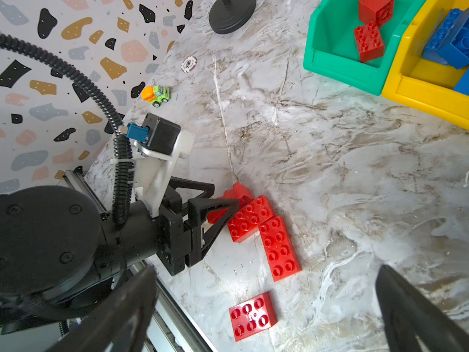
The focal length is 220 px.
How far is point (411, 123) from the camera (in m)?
0.280
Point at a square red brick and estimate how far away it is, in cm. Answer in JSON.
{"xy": [251, 315], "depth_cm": 25.6}
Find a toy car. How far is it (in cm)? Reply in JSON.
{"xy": [156, 95], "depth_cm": 47.0}
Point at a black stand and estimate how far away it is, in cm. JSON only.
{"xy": [231, 15], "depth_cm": 47.7}
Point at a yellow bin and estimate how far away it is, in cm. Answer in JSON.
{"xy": [442, 104], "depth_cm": 23.8}
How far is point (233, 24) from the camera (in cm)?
47.3
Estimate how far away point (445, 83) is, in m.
0.278
